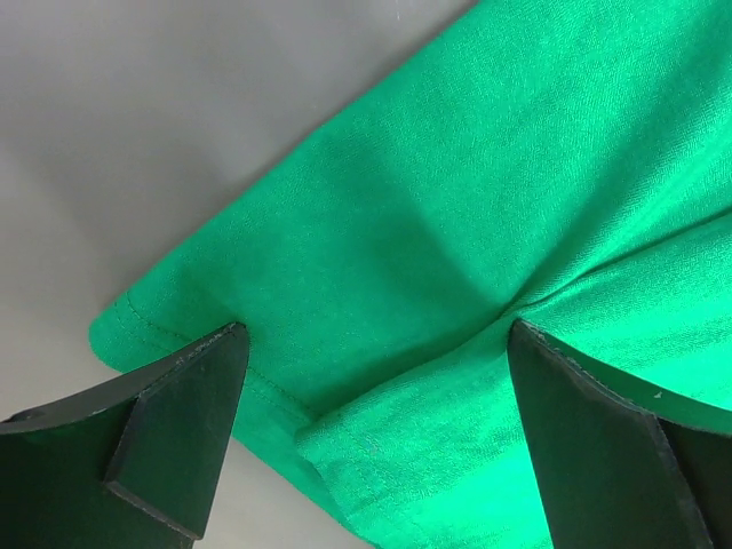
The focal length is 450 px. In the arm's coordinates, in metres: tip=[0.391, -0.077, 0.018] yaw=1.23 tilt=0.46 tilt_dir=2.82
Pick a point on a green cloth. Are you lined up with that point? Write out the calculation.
Green cloth: at (534, 172)
Spot straight below the gripper: (374, 332)
Gap right in the image ≈ 0.046 m
Gap up in the image ≈ 0.052 m
Image right, in the arm's axes = (cos(yaw), sin(yaw)) = (cos(1.23), sin(1.23)) = (0.334, 0.942)
Image up, in the arm's axes = (-sin(yaw), cos(yaw)) = (-0.942, 0.334)
Move = gap right × image right + gap up × image up = 0.046 × (0.334, 0.942) + 0.052 × (-0.942, 0.334) = (-0.034, 0.061) m
New position = tip + move = (0.391, -0.077) + (-0.034, 0.061) = (0.357, -0.016) m
Distance to move = √((-0.034)² + 0.061²) = 0.070 m
Lined up (within 0.02 m)? 0.070 ≥ 0.02, so no
